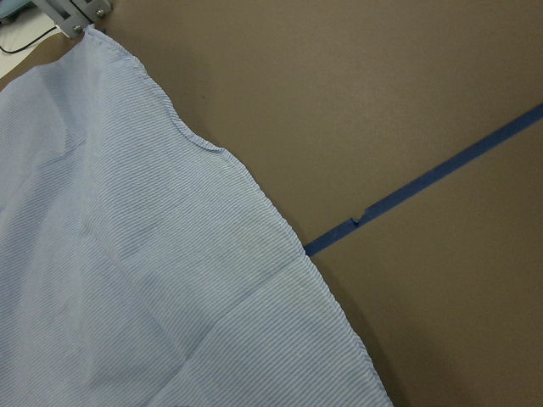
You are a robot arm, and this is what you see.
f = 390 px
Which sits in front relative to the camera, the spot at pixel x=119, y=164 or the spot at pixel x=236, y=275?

the spot at pixel x=236, y=275

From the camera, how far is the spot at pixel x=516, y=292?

247 mm

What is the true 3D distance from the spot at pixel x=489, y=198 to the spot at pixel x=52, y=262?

375 mm

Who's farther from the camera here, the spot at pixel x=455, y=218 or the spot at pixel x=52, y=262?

the spot at pixel x=52, y=262

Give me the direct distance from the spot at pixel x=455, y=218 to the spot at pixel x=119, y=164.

270 mm

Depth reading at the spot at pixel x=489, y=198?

270 mm

